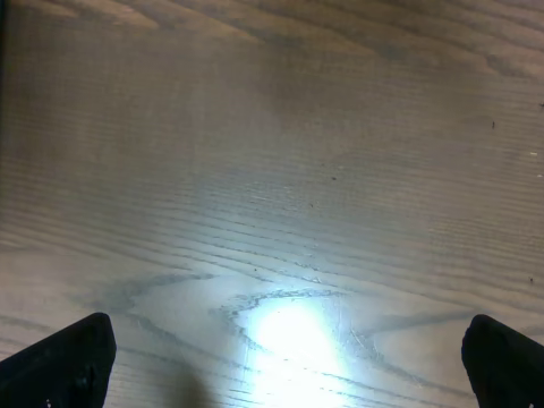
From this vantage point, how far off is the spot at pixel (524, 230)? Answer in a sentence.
The spot at pixel (524, 230) has a depth from the camera of 0.278 m.
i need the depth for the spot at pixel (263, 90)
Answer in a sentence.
Looking through the camera, the spot at pixel (263, 90) is about 0.274 m away.
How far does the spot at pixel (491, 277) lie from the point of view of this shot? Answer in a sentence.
The range from the camera to the spot at pixel (491, 277) is 0.286 m.
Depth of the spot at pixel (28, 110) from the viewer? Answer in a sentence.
The spot at pixel (28, 110) appears at a camera distance of 0.288 m.
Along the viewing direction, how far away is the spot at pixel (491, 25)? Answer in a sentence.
The photo places the spot at pixel (491, 25) at a depth of 0.257 m.
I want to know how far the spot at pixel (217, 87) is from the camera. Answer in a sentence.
The camera is separated from the spot at pixel (217, 87) by 0.276 m.
